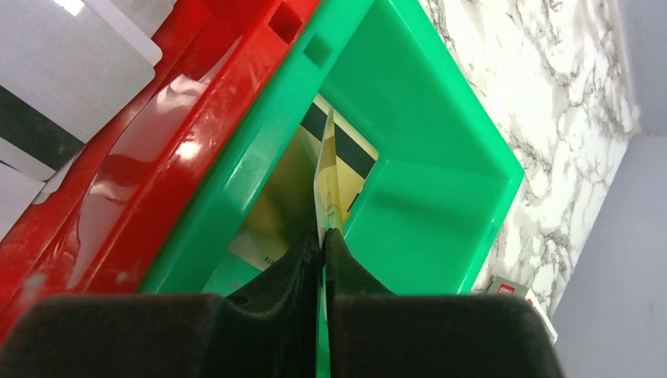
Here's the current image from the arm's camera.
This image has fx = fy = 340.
[INFO] point x=552, y=277 depth value: 40.2 centimeters
[INFO] est. distance point x=616, y=88 to point x=75, y=42: 53.6 centimeters
[INFO] Distance (point x=403, y=193, point x=403, y=286): 5.0 centimeters
